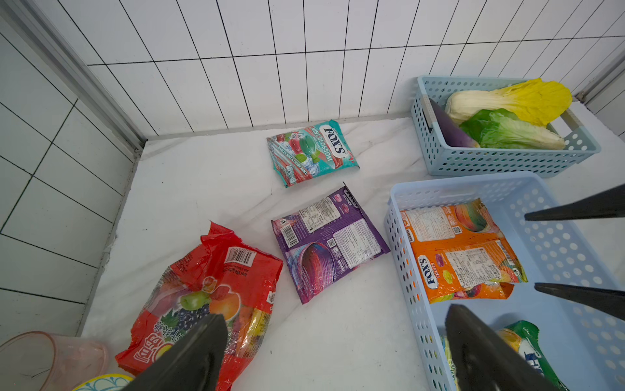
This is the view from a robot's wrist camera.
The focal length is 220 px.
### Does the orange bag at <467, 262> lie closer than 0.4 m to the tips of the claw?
yes

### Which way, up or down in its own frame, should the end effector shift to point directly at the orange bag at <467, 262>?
down

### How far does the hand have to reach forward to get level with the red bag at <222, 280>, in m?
0.143 m

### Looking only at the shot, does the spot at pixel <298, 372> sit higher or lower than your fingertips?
lower

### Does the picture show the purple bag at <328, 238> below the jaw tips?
no

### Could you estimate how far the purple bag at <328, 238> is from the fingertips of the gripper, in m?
0.250 m

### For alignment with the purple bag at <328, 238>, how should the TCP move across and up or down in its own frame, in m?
right 0.008 m, down 0.123 m

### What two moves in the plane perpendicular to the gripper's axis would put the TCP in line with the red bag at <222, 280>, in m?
left 0.130 m, down 0.129 m

